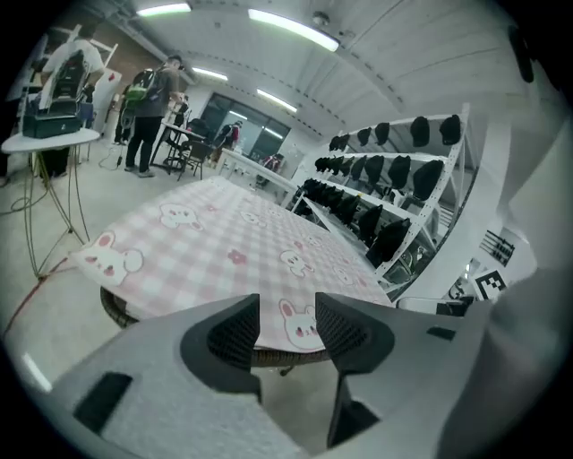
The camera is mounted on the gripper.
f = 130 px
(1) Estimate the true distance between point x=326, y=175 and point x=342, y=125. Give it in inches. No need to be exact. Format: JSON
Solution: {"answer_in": 95}
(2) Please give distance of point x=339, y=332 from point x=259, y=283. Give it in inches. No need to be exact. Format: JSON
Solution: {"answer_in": 6}
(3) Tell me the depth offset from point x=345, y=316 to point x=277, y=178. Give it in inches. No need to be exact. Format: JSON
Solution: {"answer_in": 46}
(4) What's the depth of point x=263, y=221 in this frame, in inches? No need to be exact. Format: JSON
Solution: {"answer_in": 16}
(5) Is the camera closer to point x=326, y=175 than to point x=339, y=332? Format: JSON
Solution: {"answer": false}
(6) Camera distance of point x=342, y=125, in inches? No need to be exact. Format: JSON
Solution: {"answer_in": 115}
